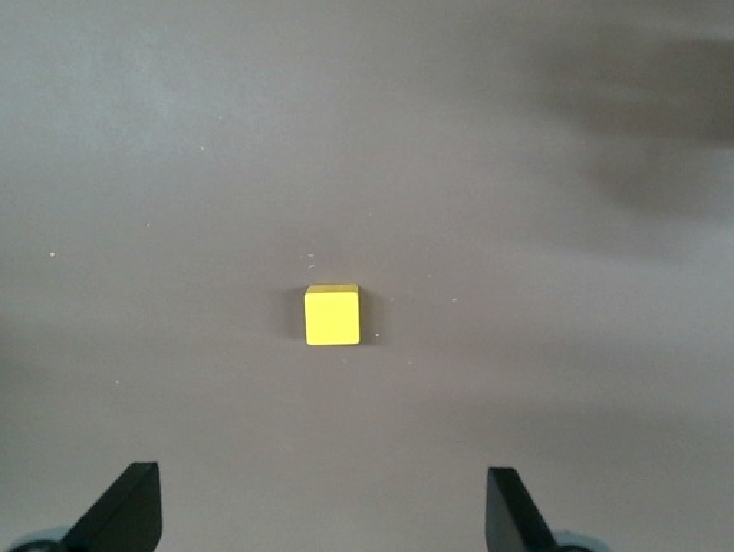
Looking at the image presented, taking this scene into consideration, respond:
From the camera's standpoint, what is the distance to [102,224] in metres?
0.559

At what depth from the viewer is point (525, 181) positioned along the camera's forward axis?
54.2 centimetres

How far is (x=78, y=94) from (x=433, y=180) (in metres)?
0.357

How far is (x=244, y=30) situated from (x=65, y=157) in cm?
21.8

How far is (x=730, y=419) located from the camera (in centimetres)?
57.4

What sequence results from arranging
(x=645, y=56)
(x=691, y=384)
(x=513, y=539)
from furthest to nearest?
(x=691, y=384)
(x=645, y=56)
(x=513, y=539)

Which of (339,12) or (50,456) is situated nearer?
(339,12)

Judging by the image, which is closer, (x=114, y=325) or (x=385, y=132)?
(x=385, y=132)

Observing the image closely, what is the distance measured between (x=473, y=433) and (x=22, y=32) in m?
0.601

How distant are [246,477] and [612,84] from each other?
0.546 metres

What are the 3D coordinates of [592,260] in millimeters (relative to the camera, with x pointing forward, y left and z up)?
(552, -224, 15)

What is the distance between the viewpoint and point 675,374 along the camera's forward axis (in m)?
0.568

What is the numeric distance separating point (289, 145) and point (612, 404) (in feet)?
1.385

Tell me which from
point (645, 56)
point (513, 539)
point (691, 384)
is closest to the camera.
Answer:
point (513, 539)

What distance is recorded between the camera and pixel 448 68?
527 millimetres

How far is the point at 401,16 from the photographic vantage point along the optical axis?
52.1 centimetres

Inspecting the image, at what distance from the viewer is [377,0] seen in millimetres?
520

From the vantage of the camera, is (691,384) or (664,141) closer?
(664,141)

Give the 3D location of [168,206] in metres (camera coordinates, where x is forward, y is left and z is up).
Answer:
(0.554, 0.198, 0.070)

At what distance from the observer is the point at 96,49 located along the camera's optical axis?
1.747 feet

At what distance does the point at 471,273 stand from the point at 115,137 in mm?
378

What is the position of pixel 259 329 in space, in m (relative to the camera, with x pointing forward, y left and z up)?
(0.572, 0.111, -0.055)

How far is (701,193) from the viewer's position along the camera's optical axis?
0.539 meters
